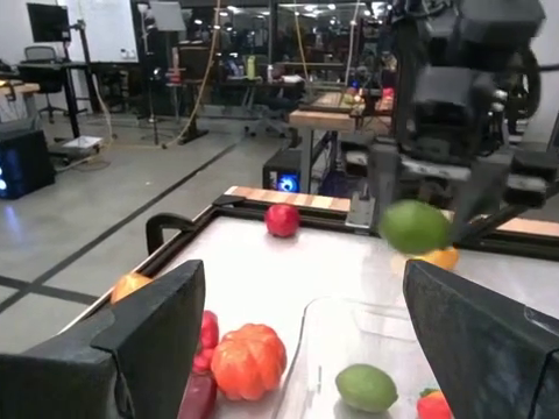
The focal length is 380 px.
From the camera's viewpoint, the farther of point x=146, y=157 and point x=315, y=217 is point x=146, y=157.
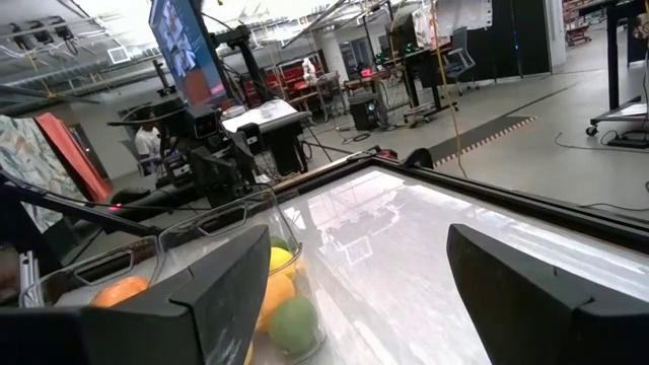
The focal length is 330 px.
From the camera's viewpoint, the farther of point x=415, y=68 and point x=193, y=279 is point x=415, y=68.
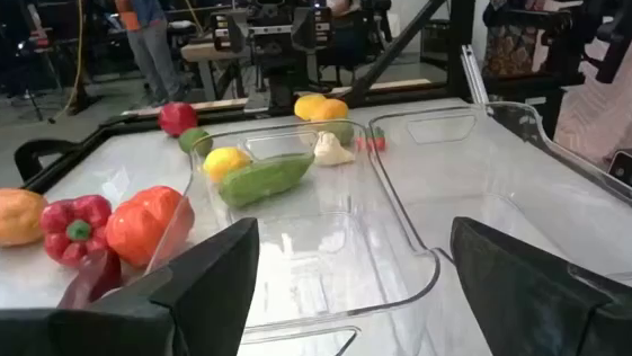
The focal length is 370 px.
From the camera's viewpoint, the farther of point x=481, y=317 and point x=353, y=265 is point x=353, y=265.
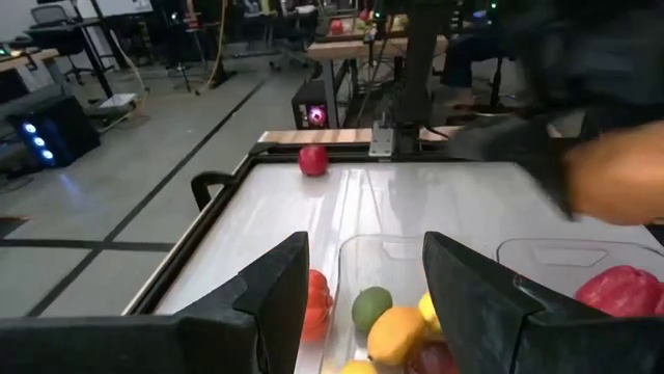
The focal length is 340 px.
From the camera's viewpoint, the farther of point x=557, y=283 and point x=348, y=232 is point x=348, y=232.
